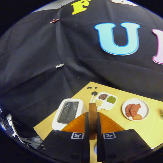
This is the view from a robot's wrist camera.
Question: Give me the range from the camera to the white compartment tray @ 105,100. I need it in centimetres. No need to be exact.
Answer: It's roughly 52 cm from the lens.

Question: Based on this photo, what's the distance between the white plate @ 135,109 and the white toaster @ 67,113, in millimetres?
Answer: About 416 mm.

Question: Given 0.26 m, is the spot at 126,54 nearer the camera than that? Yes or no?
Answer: No.

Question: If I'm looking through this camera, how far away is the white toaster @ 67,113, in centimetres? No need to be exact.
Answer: It's about 32 cm away.

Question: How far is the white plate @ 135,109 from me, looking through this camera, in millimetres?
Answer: Somewhere near 355 mm.

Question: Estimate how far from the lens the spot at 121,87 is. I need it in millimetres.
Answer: I'd say 634 mm.

